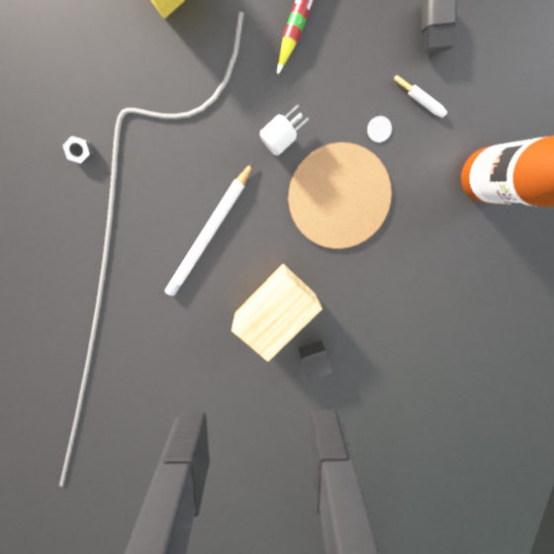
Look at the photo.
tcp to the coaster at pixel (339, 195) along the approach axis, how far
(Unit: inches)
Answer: 9.3 in.
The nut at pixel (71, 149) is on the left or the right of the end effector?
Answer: Left.
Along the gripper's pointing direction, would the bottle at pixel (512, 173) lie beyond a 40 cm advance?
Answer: Nope.
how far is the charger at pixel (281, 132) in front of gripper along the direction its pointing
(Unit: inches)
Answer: 8.0 in.
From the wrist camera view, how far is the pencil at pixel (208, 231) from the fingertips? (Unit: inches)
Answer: 9.2 in.
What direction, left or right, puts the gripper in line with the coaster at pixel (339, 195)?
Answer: Right.
